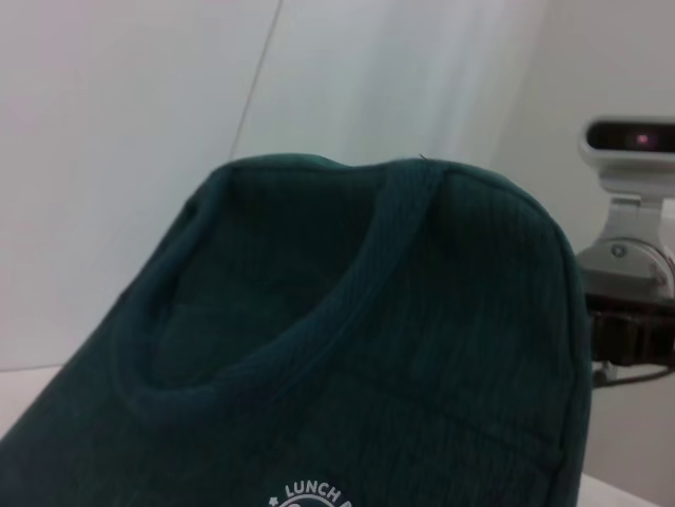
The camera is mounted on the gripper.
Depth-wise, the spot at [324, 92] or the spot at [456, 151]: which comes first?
Going with the spot at [324, 92].

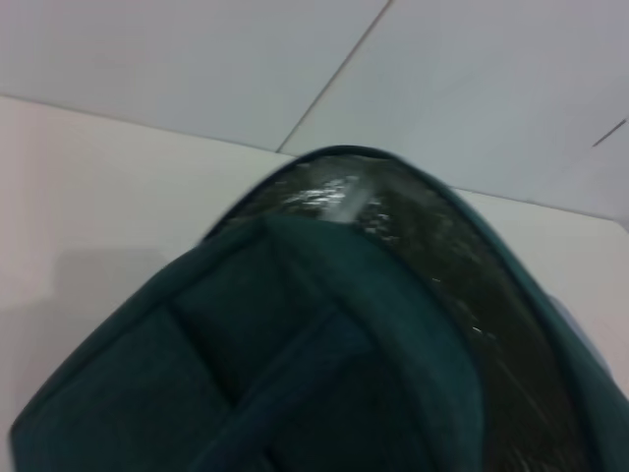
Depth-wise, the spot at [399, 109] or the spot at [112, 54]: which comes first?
Going with the spot at [112, 54].

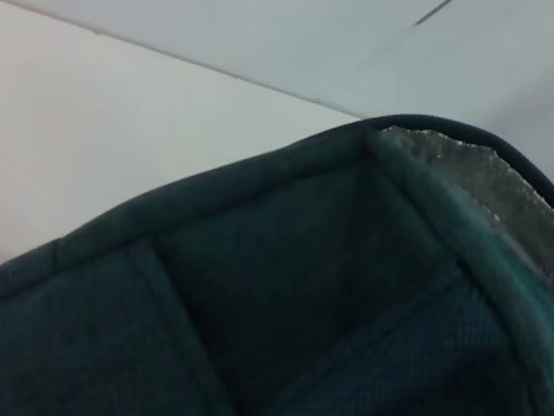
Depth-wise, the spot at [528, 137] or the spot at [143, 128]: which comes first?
Going with the spot at [143, 128].

